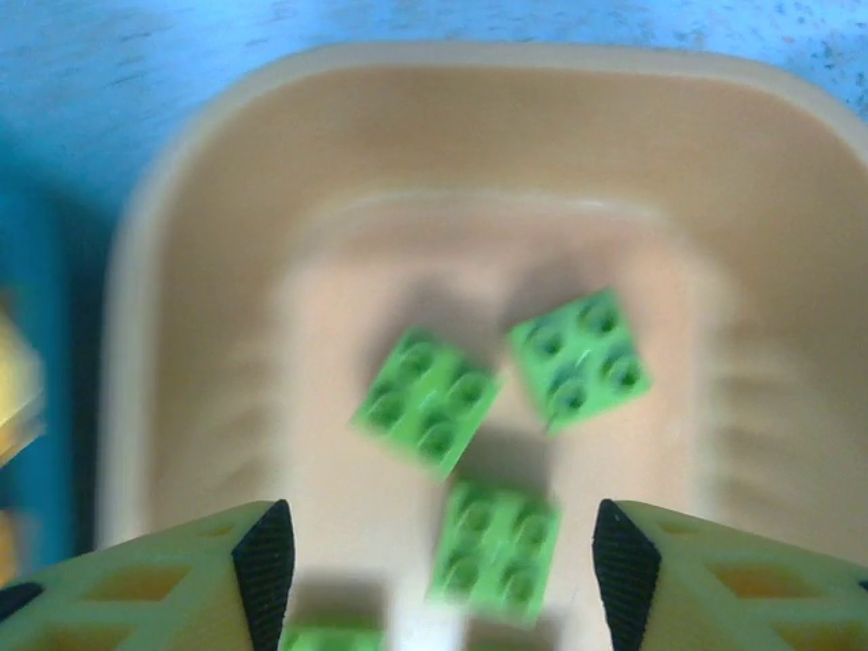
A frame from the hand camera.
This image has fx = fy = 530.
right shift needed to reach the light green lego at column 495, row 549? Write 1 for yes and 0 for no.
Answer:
1
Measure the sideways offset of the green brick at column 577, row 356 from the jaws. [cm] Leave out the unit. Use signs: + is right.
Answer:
+3.7
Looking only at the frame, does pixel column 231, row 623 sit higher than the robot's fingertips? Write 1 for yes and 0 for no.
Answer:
0
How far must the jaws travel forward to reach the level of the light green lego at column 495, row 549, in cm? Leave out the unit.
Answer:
3.8
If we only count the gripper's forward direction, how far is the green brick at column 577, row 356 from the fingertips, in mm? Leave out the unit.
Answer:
61
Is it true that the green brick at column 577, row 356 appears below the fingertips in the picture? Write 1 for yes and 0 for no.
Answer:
0
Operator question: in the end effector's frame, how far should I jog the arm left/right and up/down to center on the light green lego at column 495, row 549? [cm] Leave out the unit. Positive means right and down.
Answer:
[+1.5, +4.8]
